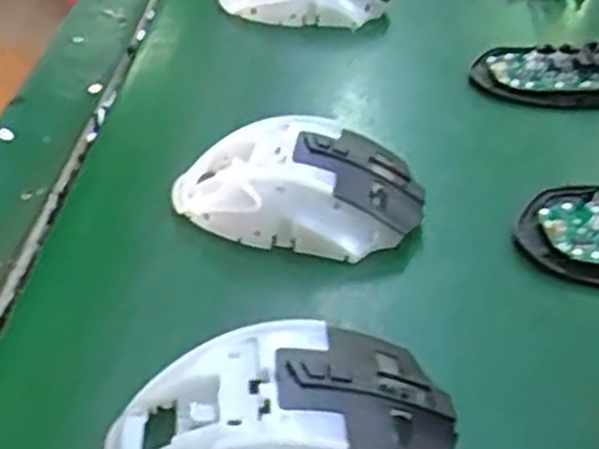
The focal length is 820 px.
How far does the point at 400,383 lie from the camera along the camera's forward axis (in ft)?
0.92

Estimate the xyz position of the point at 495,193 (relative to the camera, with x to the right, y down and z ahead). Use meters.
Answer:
(0.098, -0.016, 0.409)

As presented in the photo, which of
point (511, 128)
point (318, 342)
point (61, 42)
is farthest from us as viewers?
point (61, 42)

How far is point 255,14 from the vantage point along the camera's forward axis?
545mm

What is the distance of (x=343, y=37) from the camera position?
21.52 inches

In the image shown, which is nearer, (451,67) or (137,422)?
(137,422)

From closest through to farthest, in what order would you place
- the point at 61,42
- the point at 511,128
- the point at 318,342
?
the point at 318,342 < the point at 511,128 < the point at 61,42

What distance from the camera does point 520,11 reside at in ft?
1.95

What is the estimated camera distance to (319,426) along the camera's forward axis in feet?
0.84

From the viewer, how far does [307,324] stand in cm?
28.8

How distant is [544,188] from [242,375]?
0.21 metres

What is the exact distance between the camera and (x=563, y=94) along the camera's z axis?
1.595 ft

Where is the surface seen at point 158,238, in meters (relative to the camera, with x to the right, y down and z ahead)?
(-0.066, 0.007, 0.388)

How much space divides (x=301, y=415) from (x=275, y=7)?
347mm

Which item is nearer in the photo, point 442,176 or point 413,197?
point 413,197

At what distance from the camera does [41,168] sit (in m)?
0.42

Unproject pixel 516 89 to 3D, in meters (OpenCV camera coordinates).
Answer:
(0.129, -0.081, 0.487)

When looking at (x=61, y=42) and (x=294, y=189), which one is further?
(x=61, y=42)

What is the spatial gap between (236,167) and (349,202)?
0.06 m

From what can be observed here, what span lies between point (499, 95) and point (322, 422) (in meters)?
0.29

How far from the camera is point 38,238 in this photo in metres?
0.38

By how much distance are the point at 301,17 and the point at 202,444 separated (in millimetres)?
351

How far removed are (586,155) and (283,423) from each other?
0.854 feet
